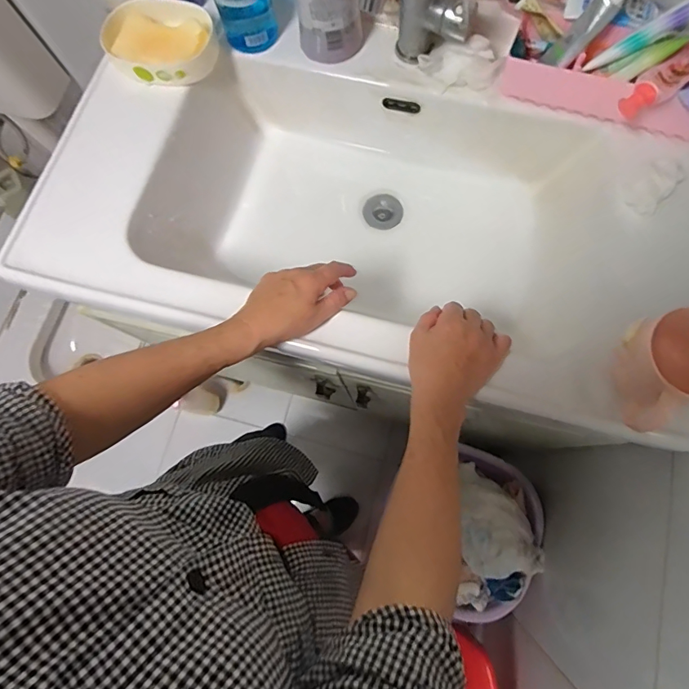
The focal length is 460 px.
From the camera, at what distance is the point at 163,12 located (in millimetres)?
595

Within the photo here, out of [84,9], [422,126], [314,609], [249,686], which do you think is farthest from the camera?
[84,9]

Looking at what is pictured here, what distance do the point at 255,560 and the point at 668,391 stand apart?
0.37 metres

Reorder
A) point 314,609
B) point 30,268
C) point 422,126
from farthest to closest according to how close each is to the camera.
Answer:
point 422,126
point 30,268
point 314,609

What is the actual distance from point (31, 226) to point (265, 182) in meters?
0.31

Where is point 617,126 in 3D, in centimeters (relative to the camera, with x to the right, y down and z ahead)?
(33.9, -27.1, 53.9)

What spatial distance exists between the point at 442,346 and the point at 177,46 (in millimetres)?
522

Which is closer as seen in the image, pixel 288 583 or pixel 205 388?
pixel 288 583

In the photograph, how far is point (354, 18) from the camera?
0.55m

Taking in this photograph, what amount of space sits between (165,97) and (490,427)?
2.236 ft

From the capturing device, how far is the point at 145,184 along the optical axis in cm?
57.1

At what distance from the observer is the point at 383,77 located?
60.1 centimetres

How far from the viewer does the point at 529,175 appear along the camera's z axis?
65.3 cm

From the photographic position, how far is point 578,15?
504 mm

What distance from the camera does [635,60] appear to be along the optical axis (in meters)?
0.48

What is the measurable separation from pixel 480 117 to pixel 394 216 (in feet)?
0.59

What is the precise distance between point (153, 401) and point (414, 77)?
50.4cm

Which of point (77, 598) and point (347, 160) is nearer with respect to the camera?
point (77, 598)

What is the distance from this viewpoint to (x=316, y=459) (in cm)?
132.0

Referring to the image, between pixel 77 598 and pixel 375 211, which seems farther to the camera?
pixel 375 211

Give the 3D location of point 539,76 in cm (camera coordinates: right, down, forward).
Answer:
(23.3, -32.2, 52.3)

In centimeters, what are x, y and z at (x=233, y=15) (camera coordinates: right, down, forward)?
(-14.6, -44.0, 60.8)

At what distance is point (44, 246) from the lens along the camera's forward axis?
0.55 metres
